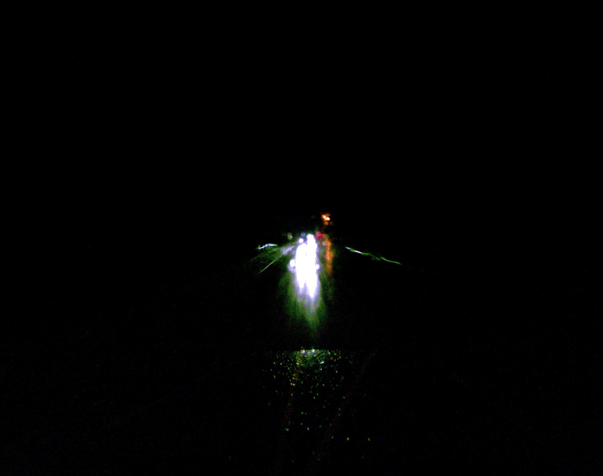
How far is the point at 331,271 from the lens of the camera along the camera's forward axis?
397 inches

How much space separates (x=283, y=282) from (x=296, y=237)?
59.1 metres

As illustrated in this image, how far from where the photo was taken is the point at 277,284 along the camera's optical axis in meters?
7.71

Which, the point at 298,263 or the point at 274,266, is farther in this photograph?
the point at 298,263

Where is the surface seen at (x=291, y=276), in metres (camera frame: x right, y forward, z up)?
(-0.45, 9.29, -1.63)

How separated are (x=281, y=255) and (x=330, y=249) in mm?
7861

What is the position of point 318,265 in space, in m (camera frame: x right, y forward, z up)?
(0.95, 12.15, -1.55)

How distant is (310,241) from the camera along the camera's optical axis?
37.6 meters

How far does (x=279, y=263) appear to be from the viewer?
1330 cm

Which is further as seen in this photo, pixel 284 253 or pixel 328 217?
pixel 328 217

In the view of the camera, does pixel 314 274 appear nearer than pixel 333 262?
Yes

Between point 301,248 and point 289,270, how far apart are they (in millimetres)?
15824

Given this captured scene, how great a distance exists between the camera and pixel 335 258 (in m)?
15.8

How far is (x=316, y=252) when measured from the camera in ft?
71.5

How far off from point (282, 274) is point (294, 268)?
5.34 feet

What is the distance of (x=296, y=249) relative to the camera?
2656 centimetres

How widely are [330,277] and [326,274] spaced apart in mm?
492

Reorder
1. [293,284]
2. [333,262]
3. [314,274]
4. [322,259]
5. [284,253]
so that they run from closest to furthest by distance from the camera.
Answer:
[293,284] < [314,274] < [333,262] < [322,259] < [284,253]

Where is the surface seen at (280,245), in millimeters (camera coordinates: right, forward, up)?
(-3378, 34260, -1228)

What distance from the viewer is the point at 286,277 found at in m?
9.00

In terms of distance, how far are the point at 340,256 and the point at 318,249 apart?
8.36 meters

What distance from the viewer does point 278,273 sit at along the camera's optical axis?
10047 mm

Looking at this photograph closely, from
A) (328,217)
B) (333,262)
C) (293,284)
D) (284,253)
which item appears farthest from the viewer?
(328,217)
